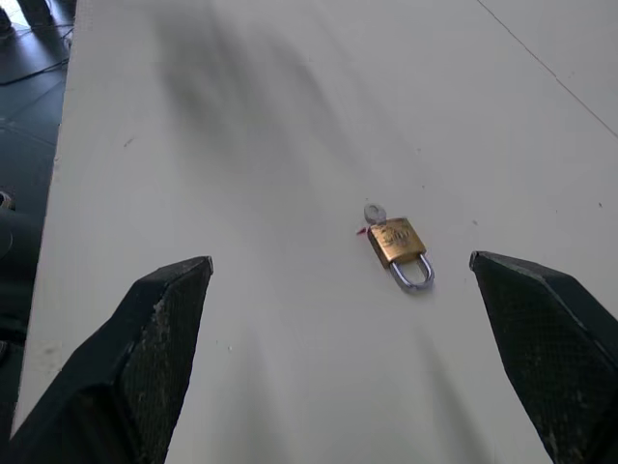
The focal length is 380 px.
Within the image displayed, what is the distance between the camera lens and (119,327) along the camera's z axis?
0.065m

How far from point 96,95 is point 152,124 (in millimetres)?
48

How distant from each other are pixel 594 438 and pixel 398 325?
11.9cm

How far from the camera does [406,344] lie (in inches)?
6.93

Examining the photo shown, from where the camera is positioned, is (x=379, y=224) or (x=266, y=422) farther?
(x=379, y=224)

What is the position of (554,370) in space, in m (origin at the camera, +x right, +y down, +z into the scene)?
(0.046, 0.026, 0.070)

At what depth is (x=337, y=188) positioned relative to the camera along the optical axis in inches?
8.91

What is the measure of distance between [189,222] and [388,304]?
0.111 meters

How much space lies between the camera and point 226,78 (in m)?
0.275

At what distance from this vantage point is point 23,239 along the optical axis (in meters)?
0.329

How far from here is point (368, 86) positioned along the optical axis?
11.30 inches

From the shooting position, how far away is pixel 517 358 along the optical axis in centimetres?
8.2

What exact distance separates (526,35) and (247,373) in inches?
15.16

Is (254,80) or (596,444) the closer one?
(596,444)

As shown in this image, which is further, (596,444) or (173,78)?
(173,78)

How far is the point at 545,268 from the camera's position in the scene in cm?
8.1

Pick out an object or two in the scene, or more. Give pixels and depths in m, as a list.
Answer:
- small silver key (373, 213): 0.218 m

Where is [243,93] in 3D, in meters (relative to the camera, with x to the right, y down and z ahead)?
(-0.042, -0.098, 0.268)
